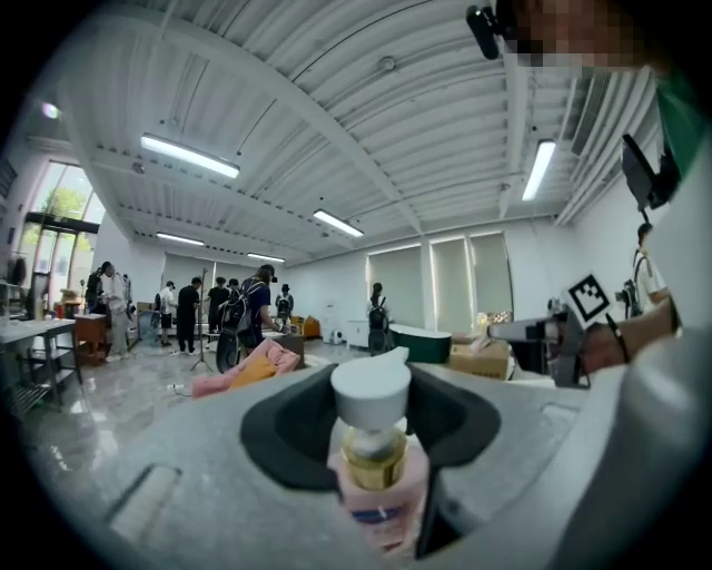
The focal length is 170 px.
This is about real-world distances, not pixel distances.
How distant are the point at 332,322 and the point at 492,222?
485.2cm

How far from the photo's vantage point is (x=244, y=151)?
151.4 cm

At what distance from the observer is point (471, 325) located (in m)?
3.203

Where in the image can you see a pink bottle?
[376,490]

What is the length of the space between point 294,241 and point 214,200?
2.315 metres

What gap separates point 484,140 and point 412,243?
2769 mm

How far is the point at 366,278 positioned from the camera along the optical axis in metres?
4.659

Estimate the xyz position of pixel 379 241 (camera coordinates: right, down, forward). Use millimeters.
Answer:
(396, -969, 4216)

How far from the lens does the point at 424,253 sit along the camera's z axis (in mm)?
3855

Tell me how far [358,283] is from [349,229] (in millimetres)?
1896

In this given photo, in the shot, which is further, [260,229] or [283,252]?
[283,252]

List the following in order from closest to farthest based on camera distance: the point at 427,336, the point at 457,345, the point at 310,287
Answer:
1. the point at 457,345
2. the point at 427,336
3. the point at 310,287

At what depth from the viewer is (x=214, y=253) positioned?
4.238 meters

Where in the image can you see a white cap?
(372, 390)

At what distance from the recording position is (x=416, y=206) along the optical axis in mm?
3013

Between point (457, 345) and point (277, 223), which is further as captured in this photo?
point (277, 223)

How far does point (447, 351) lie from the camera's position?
290.4 centimetres

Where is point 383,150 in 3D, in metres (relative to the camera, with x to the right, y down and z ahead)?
(0.231, -1.575, 1.772)

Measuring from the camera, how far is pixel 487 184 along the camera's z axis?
2.160 meters
